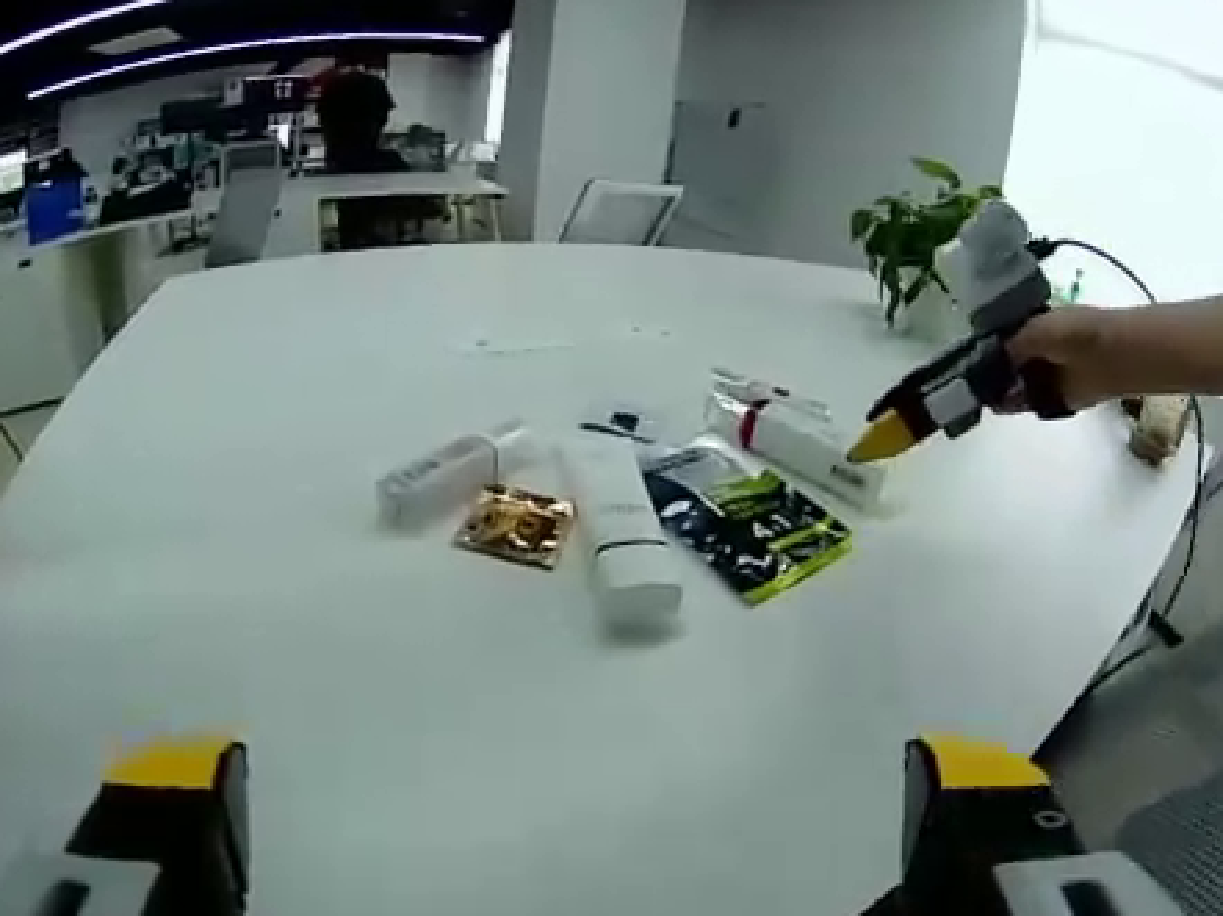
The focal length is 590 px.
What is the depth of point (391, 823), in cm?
19.6
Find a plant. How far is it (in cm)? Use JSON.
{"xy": [900, 231], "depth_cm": 87.1}
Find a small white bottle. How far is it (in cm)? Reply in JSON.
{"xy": [635, 582], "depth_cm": 29.3}
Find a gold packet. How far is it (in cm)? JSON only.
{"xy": [518, 527], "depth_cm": 36.2}
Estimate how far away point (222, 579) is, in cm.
29.3
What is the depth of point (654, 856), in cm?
19.6
